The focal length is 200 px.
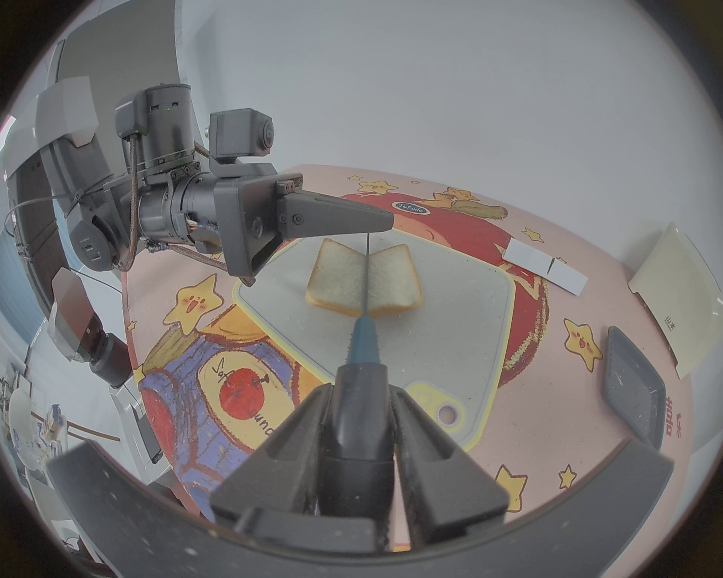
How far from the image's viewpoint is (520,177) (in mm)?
269

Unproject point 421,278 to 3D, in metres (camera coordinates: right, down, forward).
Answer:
(0.059, -0.010, 0.186)

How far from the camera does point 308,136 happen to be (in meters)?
0.454

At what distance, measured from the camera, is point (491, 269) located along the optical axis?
0.628ft

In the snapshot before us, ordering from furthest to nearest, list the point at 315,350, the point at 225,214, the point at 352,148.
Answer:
the point at 352,148 → the point at 315,350 → the point at 225,214

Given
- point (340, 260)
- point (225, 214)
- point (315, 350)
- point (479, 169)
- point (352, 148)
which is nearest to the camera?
point (225, 214)

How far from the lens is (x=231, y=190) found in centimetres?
6.8

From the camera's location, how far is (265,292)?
18.0cm

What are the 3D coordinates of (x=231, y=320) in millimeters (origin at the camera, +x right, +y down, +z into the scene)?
(-121, 30, 162)

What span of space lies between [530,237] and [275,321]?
367 mm

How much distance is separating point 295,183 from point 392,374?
0.489 feet

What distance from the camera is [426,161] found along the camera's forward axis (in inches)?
14.07

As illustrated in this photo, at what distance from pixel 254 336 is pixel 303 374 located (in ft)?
0.189

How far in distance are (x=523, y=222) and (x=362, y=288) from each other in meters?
0.328

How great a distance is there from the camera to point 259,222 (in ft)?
0.298

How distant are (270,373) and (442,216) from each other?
298 mm

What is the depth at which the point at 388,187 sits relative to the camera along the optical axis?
0.357 m

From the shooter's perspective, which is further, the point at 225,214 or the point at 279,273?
the point at 279,273

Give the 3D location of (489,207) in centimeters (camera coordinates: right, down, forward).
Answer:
(23.6, -15.0, 30.3)

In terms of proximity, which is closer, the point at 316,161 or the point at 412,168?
the point at 412,168

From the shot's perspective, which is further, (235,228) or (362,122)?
(362,122)

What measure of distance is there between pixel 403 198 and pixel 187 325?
14.18 inches

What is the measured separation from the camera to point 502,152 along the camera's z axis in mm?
261
